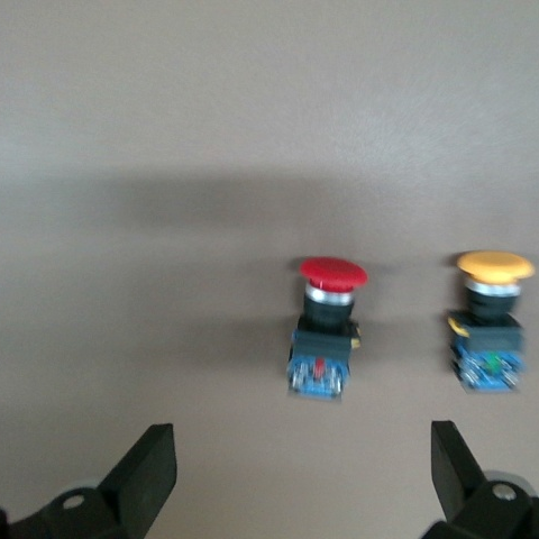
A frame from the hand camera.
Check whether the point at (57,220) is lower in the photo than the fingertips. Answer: No.
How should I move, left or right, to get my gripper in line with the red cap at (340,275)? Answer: That's right.
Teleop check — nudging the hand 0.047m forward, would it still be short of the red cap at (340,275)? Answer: Yes
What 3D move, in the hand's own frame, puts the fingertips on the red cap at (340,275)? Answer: You'd move 0.016m right, 0.049m up and 0.075m forward.
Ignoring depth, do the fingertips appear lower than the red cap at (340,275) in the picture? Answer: Yes.
